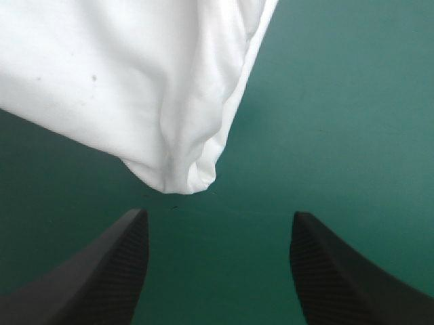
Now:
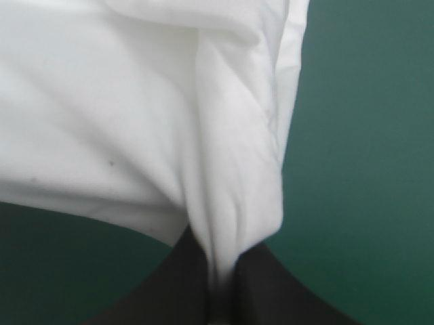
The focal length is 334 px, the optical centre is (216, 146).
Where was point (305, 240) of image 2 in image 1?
[270, 197]
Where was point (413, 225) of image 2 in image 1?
[389, 181]
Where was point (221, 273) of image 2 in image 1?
moved
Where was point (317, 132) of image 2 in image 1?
[293, 69]
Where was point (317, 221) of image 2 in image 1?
[285, 176]
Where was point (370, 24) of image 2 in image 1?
out of view
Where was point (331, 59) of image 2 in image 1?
out of view
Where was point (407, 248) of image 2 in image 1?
[381, 206]
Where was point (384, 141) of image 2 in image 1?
[370, 84]
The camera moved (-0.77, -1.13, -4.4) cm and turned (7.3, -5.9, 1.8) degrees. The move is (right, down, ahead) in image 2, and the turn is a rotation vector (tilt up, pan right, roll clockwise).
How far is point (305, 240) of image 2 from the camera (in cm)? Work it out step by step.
In image 1: (270, 197)
Lens distortion: small
Without the rotation = (270, 197) rotated by (-7.3, 5.9, -1.8) degrees = (311, 241)
Shift in x = 311 - 305 = 6 px, too small to triangulate
Estimated depth ≈ 25.0 cm
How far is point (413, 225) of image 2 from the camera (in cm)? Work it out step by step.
In image 1: (389, 181)
Lens distortion: small
Without the rotation = (389, 181) rotated by (-7.3, 5.9, -1.8) degrees = (442, 222)
Shift in x = 442 - 413 = 29 px
Pixels from centre = 442 - 216 = 226 px
Depth = (focal length · move right - pixels from centre · move ahead) / shift = (334 · (-0.77) - 226 · (-4.4)) / 29 = (-257.18 - (-994.4)) / 29 = 737.22 / 29 = 25.4 cm
